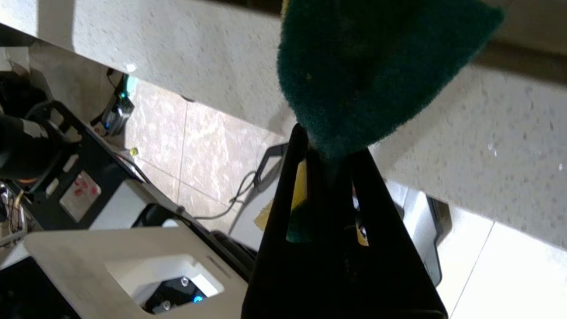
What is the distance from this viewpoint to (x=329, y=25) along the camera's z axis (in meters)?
0.092

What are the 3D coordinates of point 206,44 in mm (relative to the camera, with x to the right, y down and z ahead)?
(-75, -113, 369)

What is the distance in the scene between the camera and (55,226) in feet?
1.819

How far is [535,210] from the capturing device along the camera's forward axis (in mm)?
252

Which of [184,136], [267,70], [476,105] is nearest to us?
[476,105]

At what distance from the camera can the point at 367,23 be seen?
3.61 inches

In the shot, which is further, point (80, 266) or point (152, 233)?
point (152, 233)

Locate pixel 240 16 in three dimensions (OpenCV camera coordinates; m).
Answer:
(-0.039, -0.130, 0.338)

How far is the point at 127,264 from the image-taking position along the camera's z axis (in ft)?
1.109

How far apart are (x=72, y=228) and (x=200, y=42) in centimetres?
35.2

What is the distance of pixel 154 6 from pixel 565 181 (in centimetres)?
39.6

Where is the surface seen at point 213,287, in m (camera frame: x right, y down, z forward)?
(-0.080, 0.146, 0.439)

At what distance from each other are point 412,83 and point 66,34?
0.528 m

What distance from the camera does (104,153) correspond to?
55.0 cm

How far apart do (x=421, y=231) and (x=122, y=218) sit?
2.388 ft

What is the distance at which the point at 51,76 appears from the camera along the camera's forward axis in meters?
2.092

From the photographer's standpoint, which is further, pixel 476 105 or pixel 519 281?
pixel 519 281

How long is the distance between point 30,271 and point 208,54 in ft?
0.762

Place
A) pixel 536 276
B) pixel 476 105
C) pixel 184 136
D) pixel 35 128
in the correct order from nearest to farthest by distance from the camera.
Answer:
pixel 476 105 < pixel 35 128 < pixel 536 276 < pixel 184 136

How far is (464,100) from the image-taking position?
0.845 feet

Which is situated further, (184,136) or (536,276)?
(184,136)

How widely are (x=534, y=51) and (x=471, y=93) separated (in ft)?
0.706

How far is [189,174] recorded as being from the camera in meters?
1.677
